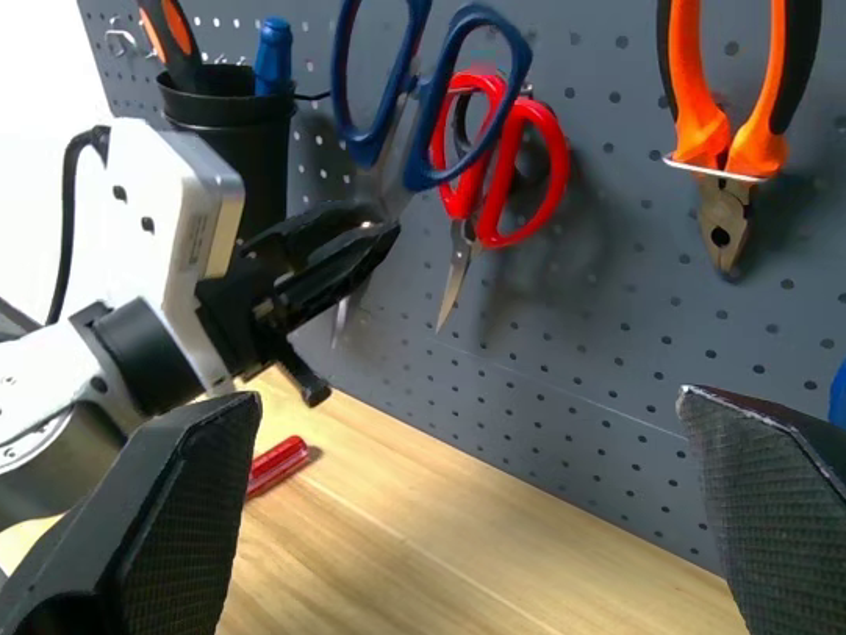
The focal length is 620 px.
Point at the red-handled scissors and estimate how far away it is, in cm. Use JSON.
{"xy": [474, 211], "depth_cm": 35.3}
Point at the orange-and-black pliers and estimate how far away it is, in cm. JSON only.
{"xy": [731, 163], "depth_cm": 25.8}
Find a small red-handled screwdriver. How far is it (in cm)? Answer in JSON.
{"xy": [280, 462], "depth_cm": 49.7}
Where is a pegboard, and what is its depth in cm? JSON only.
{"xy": [568, 347], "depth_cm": 40.8}
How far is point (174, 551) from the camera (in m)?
0.070
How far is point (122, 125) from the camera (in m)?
0.201
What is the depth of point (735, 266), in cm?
30.7
